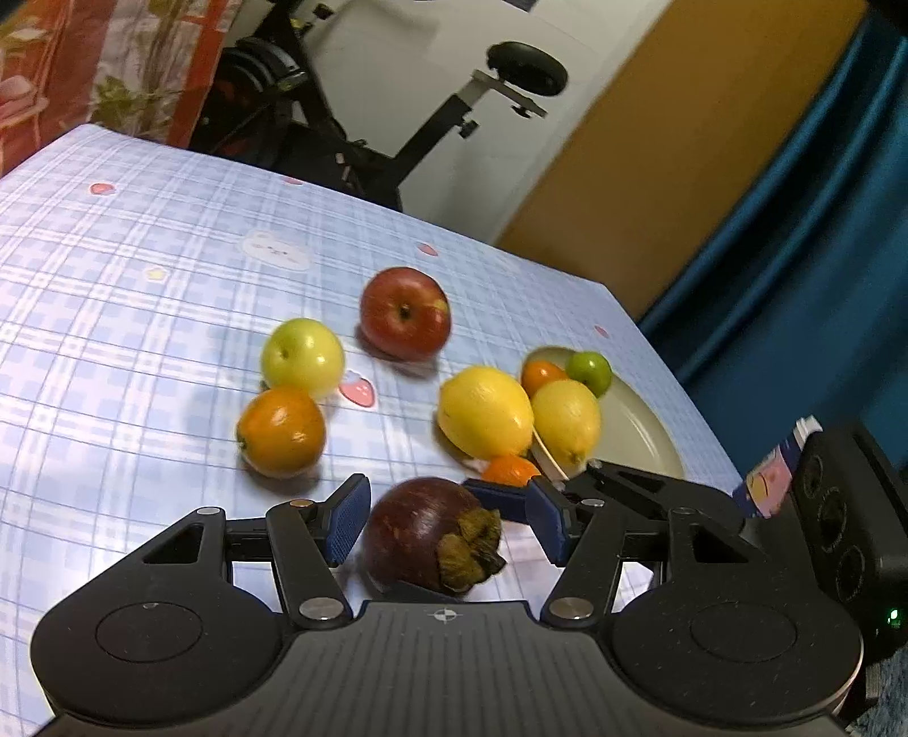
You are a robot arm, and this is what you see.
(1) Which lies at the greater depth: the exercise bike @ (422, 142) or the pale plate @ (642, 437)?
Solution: The more distant is the exercise bike.
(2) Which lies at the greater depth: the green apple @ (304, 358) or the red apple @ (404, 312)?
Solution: The more distant is the red apple.
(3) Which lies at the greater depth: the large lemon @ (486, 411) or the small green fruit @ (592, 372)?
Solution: The more distant is the small green fruit.
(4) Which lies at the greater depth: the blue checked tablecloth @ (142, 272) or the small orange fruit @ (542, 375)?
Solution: The more distant is the small orange fruit.
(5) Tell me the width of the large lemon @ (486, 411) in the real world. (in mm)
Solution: Approximately 56 mm.
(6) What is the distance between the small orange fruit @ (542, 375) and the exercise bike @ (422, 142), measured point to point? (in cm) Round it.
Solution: Straight line: 81 cm.
